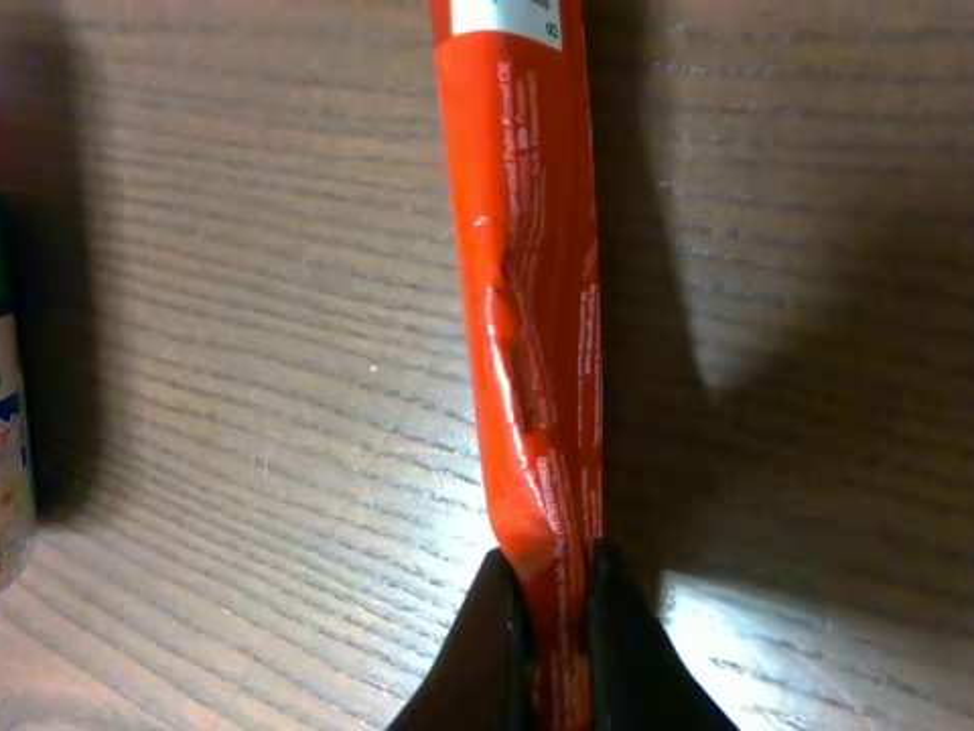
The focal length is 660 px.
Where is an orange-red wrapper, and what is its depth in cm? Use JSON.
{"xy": [512, 49], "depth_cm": 7.6}
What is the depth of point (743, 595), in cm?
9.7
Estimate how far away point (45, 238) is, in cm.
14.0
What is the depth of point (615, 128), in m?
0.092
